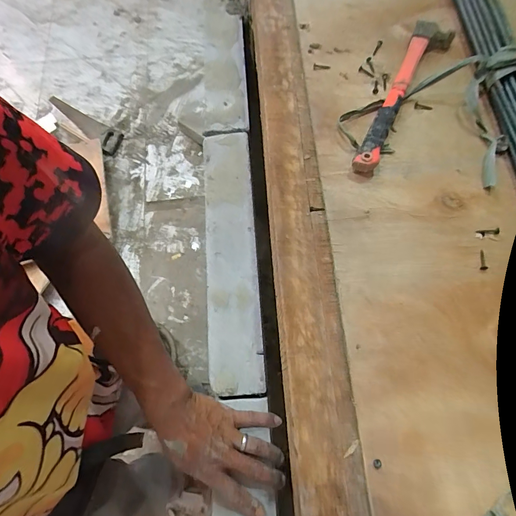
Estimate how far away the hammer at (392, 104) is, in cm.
44.9
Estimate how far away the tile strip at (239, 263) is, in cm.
50.8
